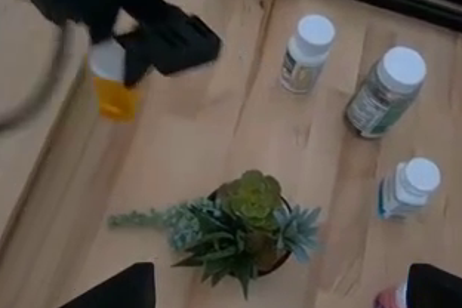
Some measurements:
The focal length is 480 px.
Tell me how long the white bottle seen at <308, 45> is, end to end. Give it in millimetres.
It's 98 millimetres long.

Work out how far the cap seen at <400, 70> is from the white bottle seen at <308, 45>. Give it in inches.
Straight line: 4.2 inches.

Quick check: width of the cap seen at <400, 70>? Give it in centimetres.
That'd be about 5.0 centimetres.

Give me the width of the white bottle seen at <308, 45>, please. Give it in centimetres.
Close to 4.9 centimetres.

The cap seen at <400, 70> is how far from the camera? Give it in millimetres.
About 521 millimetres.

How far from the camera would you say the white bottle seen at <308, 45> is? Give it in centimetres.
The camera is 54.9 centimetres from the white bottle seen at <308, 45>.

